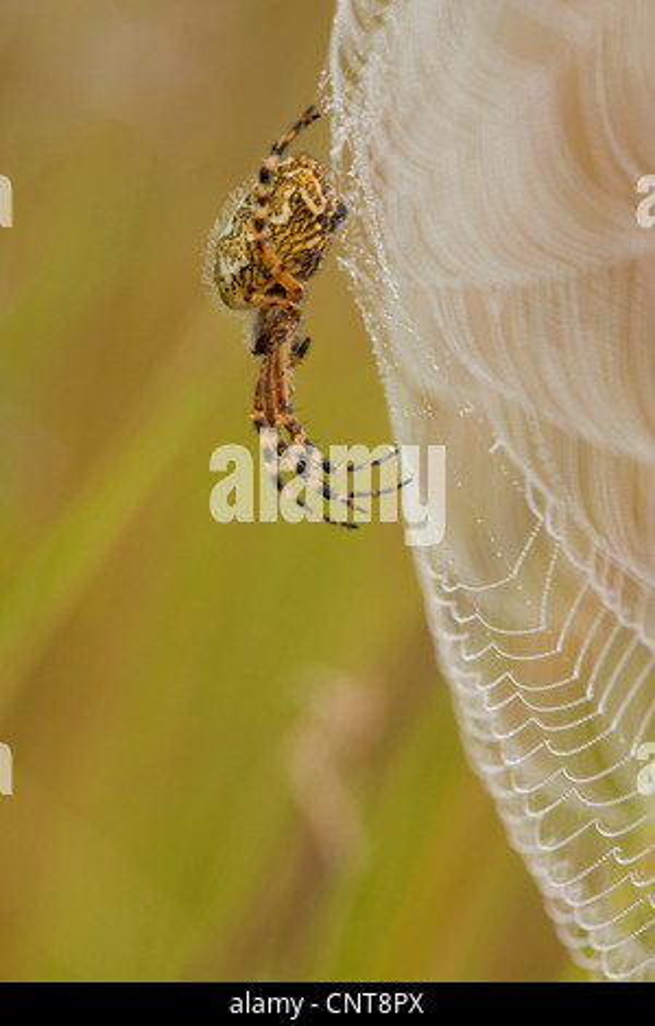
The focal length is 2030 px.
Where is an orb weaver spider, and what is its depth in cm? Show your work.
Position in the image: (278, 300)
Endpoints: (274, 142), (308, 514)
Size in the image = sqrt((308 - 274)^2 + (514 - 142)^2) = 374 px
Real size: about 2.8 cm
Depth = focal length * real size / size in the image = 2030 * 2.8 / 374 = 15.2 cm
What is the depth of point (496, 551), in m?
0.134
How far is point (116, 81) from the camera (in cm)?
16.7
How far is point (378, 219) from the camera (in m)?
0.133
